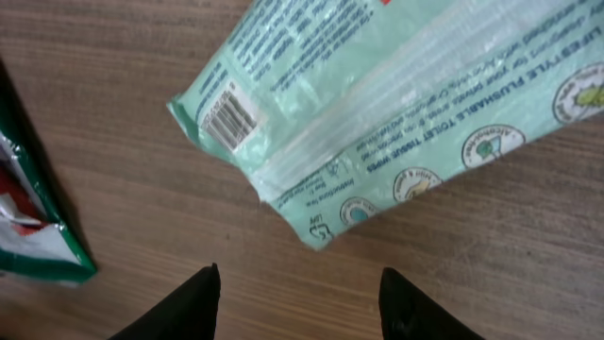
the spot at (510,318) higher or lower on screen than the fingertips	Lower.
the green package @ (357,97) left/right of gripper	Right.
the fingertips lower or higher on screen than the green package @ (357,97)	Lower.
